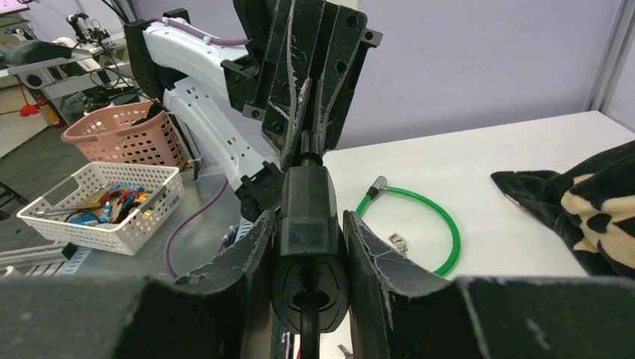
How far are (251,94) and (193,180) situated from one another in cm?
57.3

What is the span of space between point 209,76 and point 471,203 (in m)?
0.494

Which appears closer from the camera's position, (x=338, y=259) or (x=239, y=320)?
(x=239, y=320)

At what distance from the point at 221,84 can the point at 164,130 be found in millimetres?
514

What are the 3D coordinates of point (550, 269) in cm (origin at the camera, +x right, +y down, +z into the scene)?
(33.7, 12.8, 46.2)

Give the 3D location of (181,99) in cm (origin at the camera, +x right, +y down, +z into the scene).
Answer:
(-21.1, -12.8, 50.7)

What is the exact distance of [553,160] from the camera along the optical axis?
0.644 metres

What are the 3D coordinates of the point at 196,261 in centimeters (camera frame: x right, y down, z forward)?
(-22.6, 15.3, 61.2)

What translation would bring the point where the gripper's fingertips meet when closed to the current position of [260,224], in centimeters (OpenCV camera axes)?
(-1.9, 0.0, -2.8)

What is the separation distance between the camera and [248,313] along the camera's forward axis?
0.074 meters

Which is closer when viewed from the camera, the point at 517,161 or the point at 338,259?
the point at 338,259

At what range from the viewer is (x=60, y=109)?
12.107ft

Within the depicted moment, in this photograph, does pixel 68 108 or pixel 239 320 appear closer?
pixel 239 320

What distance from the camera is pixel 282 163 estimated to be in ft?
0.601

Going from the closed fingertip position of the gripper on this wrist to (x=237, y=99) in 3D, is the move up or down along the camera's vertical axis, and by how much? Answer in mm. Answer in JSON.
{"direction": "up", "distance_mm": 109}

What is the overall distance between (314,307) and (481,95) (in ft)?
2.693

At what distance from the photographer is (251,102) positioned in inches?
9.88

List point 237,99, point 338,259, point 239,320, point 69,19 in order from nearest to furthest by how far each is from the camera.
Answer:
point 239,320 → point 338,259 → point 237,99 → point 69,19

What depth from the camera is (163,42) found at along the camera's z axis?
0.431 m

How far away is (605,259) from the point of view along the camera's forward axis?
1.398 feet

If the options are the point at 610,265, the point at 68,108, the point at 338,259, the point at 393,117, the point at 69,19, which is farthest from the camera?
the point at 68,108

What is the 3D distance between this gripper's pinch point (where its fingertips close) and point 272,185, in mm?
394

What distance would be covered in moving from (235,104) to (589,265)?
51.7 cm

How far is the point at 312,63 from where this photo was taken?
210 millimetres

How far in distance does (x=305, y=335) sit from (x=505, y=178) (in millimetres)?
632

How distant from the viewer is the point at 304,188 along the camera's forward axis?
5.00 inches

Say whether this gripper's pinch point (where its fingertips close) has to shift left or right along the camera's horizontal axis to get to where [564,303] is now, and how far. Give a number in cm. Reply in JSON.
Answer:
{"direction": "right", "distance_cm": 2.7}
